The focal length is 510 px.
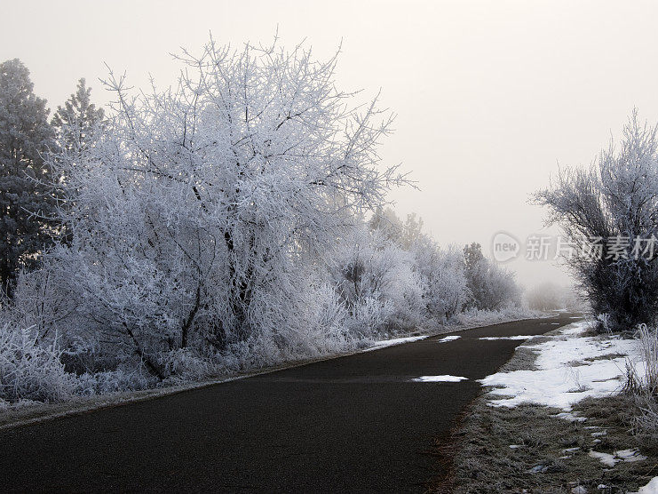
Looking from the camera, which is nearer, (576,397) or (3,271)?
(576,397)

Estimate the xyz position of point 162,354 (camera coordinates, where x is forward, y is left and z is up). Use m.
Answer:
(11.58, 3.78, -2.44)

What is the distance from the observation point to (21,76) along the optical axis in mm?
26716

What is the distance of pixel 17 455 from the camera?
16.0 ft

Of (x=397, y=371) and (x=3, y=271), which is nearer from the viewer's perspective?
(x=397, y=371)

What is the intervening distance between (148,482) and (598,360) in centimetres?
1096

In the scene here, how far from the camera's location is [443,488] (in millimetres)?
3928

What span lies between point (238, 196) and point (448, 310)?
1094 inches

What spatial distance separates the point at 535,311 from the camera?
2290 inches

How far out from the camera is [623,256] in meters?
17.3

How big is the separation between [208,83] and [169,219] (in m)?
3.89

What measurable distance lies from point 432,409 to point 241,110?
9.14 m

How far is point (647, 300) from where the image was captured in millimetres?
17469

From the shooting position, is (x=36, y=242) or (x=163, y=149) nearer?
(x=163, y=149)

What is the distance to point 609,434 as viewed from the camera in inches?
208

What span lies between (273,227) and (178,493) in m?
9.05

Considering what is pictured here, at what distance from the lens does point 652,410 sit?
501 cm

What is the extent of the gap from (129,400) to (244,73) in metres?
8.34

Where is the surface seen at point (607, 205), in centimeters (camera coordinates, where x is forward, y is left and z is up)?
(1834, -1015, 150)

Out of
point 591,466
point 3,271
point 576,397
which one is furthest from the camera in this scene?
point 3,271

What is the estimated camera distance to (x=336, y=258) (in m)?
25.5

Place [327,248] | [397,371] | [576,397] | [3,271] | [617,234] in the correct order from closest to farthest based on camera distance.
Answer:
[576,397] → [397,371] → [327,248] → [617,234] → [3,271]

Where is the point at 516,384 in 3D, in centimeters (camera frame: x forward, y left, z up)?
(907, -337, -247)
